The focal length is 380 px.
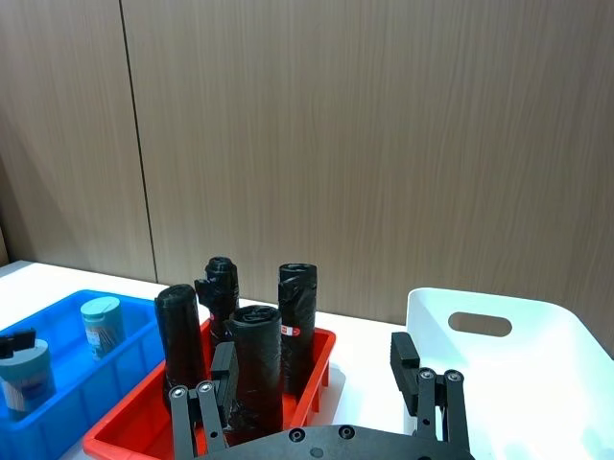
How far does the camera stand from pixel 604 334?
537mm

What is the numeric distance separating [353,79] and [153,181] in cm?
39.4

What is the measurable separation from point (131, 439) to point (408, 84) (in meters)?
0.534

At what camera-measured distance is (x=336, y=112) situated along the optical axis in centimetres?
55.6

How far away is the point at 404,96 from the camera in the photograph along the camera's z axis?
0.522 meters

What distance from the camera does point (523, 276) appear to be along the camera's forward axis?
21.49 inches

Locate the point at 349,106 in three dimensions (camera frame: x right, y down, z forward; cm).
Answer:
(6.5, -18.0, 54.8)

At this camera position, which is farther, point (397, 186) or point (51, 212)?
point (51, 212)

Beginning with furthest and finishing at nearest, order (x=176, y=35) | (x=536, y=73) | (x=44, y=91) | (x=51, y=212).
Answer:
1. (x=51, y=212)
2. (x=44, y=91)
3. (x=176, y=35)
4. (x=536, y=73)

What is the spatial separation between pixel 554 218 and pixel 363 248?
0.884 ft

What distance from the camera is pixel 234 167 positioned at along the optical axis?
0.629 m

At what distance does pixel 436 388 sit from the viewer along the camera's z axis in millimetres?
138

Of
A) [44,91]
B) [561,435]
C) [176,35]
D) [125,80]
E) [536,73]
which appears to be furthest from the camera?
[44,91]

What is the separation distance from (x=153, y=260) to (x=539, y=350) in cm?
65.7

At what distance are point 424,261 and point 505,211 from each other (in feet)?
0.439

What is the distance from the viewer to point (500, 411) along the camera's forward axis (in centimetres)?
44.3

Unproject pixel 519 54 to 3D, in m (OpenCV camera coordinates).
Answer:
(0.268, -0.221, 0.468)

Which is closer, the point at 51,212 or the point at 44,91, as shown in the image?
the point at 44,91

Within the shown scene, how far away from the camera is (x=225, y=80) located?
590mm

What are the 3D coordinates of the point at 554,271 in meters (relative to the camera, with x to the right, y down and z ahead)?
(0.354, 0.058, 0.531)

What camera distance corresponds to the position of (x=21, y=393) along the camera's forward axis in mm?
388

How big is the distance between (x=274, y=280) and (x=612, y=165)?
51.3cm

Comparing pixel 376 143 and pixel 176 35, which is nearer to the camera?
pixel 376 143
